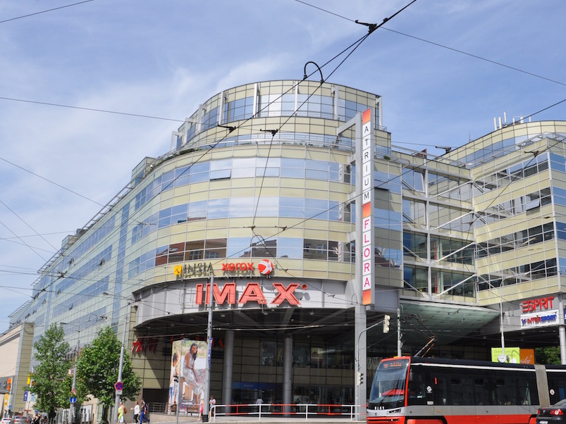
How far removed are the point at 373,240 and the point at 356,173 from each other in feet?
16.5

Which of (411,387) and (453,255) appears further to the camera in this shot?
(453,255)

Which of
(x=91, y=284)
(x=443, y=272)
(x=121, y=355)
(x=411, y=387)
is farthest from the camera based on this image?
(x=91, y=284)

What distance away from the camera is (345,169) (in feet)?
162

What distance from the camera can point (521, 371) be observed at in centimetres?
3013

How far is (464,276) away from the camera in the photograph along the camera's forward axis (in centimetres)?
5614

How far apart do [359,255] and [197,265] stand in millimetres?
11609

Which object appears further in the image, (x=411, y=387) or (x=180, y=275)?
(x=180, y=275)

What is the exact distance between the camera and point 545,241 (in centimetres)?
5053

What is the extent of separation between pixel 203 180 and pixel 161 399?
2118 centimetres

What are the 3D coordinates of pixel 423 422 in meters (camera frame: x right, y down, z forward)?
(5.68, 8.50, 26.64)

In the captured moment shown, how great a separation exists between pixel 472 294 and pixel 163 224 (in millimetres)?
26596

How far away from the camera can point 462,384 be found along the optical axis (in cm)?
2832

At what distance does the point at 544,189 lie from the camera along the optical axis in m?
51.4

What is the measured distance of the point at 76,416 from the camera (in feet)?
264

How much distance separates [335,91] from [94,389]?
103 ft

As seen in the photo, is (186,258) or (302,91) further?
(302,91)

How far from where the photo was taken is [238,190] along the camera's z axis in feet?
158

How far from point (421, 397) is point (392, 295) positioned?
68.2ft

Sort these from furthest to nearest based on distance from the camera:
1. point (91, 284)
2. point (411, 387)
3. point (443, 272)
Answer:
point (91, 284), point (443, 272), point (411, 387)

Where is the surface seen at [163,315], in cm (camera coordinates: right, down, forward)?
(-853, 741, 4828)

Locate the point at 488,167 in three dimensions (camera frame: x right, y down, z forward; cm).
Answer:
(1847, -397, 5856)

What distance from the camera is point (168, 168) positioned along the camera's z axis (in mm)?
52070
